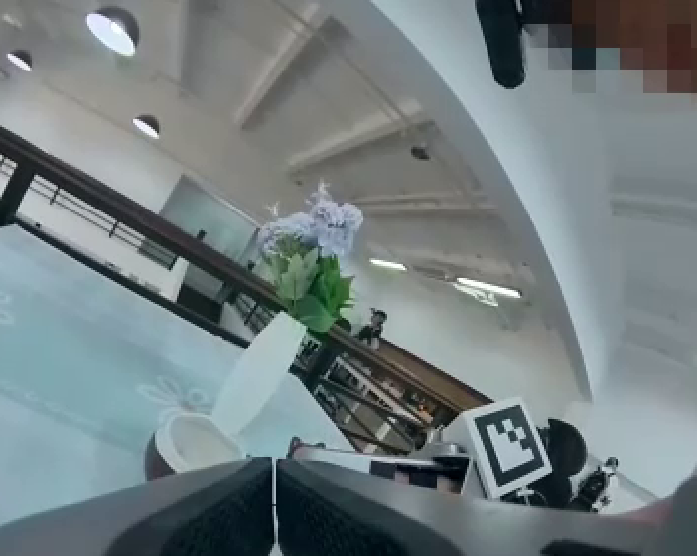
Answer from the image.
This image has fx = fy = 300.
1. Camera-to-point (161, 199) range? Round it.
Approximately 4.9 meters
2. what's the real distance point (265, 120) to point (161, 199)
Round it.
Approximately 2.4 meters
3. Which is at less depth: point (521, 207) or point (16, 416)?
Point (16, 416)
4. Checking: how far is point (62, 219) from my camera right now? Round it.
Approximately 3.7 meters
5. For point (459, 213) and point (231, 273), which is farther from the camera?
Point (459, 213)
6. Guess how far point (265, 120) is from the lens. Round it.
Approximately 4.8 meters
